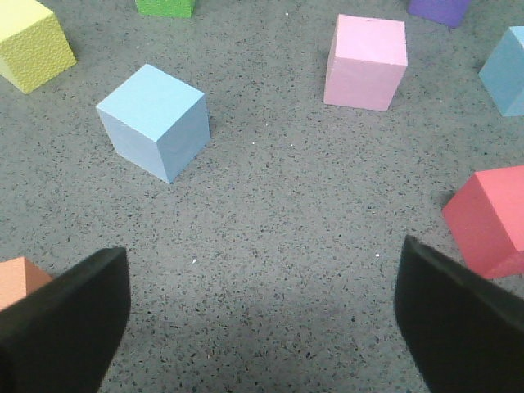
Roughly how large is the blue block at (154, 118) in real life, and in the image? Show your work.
Physical size ≈ 8.1 cm
Edges: (119, 86), (195, 154)
Apparent size = √((195 − 119)² + (154 − 86)²) = 102 px
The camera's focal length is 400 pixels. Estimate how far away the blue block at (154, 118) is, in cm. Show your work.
Depth = focal length × physical size ÷ apparent size = 400 × 8.1 ÷ 102 = 31.8 cm
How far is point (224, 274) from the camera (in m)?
0.303
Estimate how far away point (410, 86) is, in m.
0.415
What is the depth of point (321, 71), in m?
0.422
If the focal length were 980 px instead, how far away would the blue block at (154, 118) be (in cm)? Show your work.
Depth = focal length × physical size ÷ apparent size = 980 × 8.1 ÷ 102 = 77.8 cm
